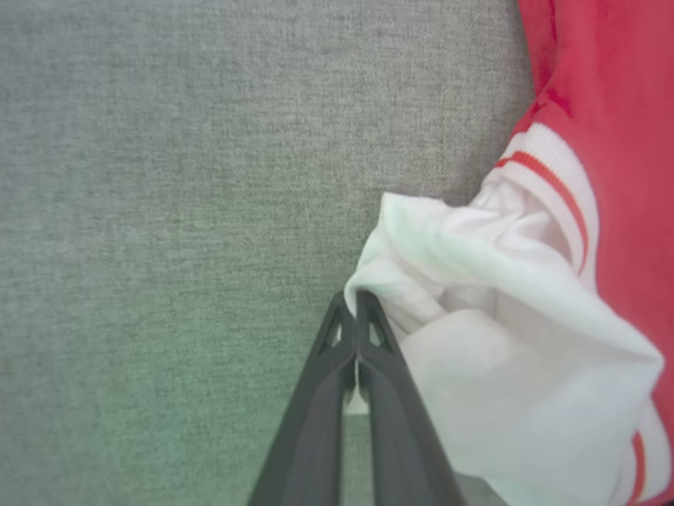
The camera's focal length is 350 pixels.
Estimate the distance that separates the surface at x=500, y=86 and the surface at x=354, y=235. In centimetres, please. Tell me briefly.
Just about 6.5 centimeters.
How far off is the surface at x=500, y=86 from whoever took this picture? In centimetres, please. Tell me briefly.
10.2 centimeters.
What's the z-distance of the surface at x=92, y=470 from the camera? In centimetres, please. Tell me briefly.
About 10.8 centimeters from the camera.
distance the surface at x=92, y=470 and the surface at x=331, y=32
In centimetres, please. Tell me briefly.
~15.2 centimeters
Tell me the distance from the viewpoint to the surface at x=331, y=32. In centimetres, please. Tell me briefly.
It's roughly 10.0 centimeters from the lens.
